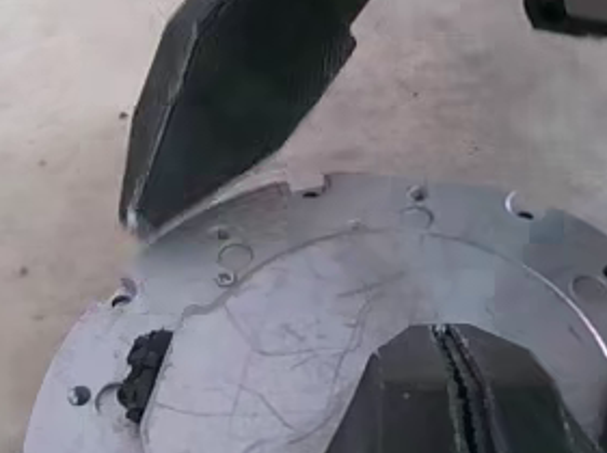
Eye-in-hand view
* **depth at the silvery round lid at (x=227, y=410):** 10.9 centimetres
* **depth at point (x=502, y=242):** 12.4 centimetres
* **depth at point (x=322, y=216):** 13.2 centimetres
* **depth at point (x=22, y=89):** 19.9 centimetres
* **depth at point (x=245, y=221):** 13.2 centimetres
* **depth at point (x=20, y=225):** 16.9 centimetres
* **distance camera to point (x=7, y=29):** 21.5 centimetres
